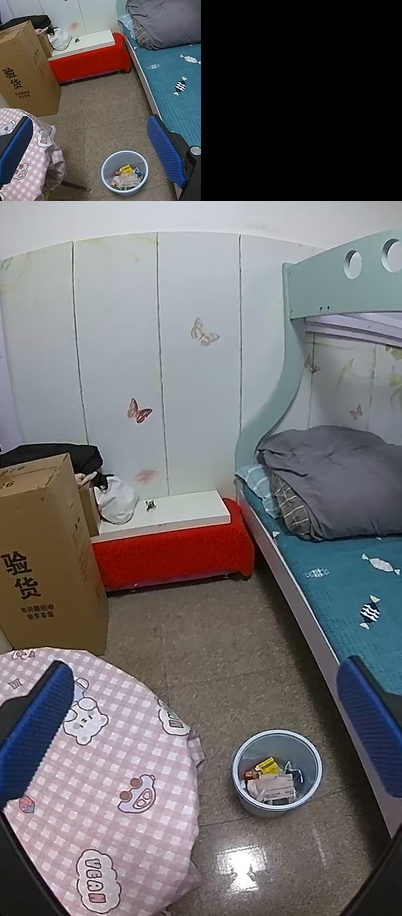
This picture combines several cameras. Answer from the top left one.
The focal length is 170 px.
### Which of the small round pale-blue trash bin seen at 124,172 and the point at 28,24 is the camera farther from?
point at 28,24

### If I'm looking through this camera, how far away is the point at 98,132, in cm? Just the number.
134.6

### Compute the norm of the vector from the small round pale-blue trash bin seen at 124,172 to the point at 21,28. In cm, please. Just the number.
123.7

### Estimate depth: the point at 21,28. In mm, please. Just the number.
1086

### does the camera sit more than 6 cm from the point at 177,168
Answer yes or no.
yes

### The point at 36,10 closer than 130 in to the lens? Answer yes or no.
yes

